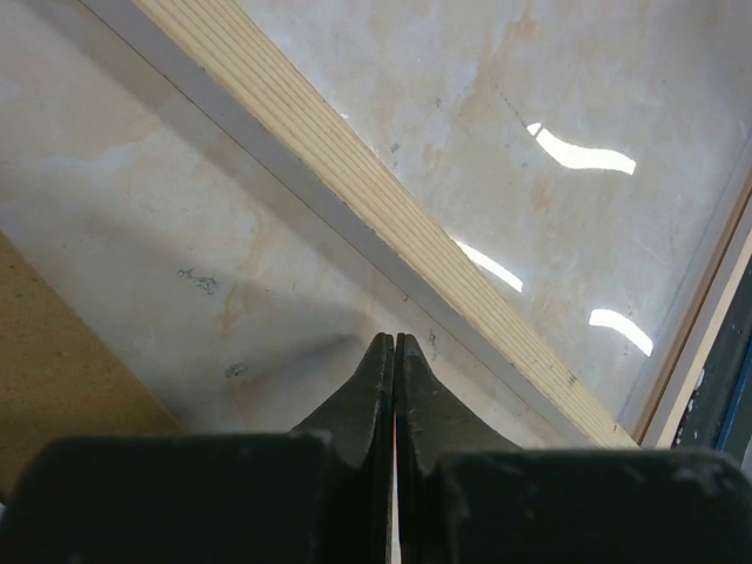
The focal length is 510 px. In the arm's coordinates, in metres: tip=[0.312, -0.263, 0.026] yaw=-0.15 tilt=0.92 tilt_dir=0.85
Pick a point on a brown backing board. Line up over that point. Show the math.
Brown backing board: pixel (8, 381)
Spot straight below the gripper: (377, 341)
Error right in the image ≈ -0.091 m
Error up in the image ≈ 0.006 m, after correcting for the viewing angle (in raw pixels, the point is below the landing spot)
Image right, in the arm's axes = (cos(yaw), sin(yaw)) = (cos(-0.15), sin(-0.15)) = (0.989, -0.149)
Image up, in the arm's axes = (-sin(yaw), cos(yaw)) = (0.149, 0.989)
Move = error right * image right + error up * image up = -0.091 * (0.989, -0.149) + 0.006 * (0.149, 0.989) = (-0.089, 0.019) m
Target = tip + move = (0.312, -0.263) + (-0.089, 0.019) = (0.223, -0.244) m
Length of the move = sqrt((-0.089)^2 + 0.019^2) = 0.091 m
Lined up to begin with (within 0.02 m)? 0.091 >= 0.02, so no
